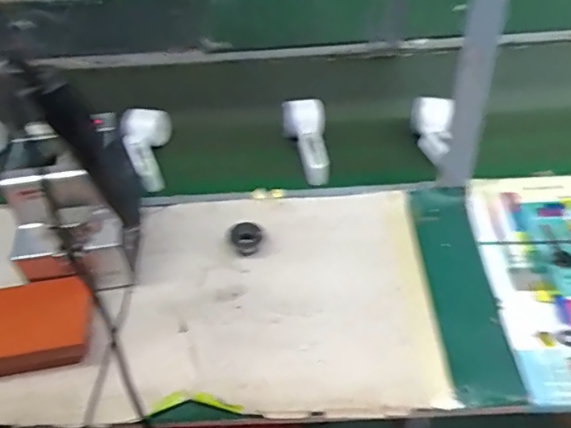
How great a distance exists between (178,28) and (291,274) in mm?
1058

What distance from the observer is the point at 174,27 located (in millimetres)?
1540

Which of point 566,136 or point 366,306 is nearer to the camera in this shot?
point 366,306

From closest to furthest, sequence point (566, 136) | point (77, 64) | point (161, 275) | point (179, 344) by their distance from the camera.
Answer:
point (179, 344) < point (161, 275) < point (566, 136) < point (77, 64)

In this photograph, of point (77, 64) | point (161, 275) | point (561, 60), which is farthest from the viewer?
point (77, 64)

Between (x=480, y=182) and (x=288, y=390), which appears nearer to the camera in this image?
(x=288, y=390)

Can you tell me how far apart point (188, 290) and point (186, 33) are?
1034mm

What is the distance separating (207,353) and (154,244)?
212mm

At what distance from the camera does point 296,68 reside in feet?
3.953

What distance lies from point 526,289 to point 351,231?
0.229m

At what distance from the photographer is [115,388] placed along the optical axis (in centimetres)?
60.2

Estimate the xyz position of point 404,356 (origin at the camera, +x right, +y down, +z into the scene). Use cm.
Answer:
(12.9, 15.5, 60.3)

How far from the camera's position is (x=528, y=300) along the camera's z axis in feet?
2.128

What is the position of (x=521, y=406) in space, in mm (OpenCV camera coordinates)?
(236, 193, 556)

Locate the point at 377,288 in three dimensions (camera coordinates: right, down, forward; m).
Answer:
(0.112, 0.091, 0.675)

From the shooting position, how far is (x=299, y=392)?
1.901ft

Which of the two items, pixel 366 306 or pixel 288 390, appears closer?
pixel 288 390

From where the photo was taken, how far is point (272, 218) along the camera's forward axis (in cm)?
78.4

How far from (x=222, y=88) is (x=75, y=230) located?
0.626 m

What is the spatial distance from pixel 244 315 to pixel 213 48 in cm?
70.0

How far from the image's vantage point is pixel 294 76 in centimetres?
121.0

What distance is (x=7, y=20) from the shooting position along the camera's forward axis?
4.575 feet

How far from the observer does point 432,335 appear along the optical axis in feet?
2.039
